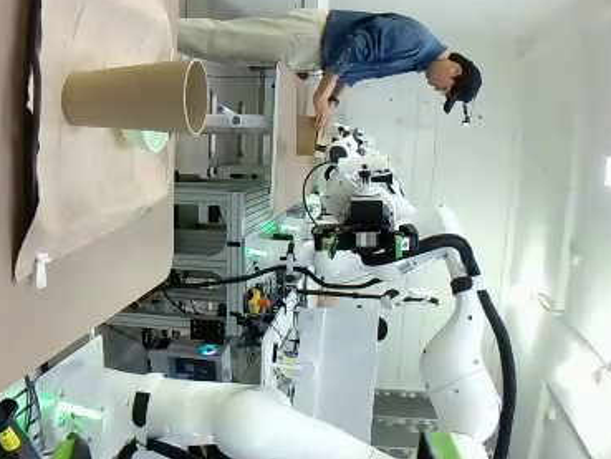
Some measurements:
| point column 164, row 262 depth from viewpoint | 1.06 m |
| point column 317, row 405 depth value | 2.95 m |
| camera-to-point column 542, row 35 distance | 4.94 m |
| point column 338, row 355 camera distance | 2.99 m |
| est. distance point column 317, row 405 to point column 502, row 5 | 3.79 m |
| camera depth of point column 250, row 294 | 2.73 m |
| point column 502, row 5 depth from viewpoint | 4.83 m |
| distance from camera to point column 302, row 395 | 2.97 m |
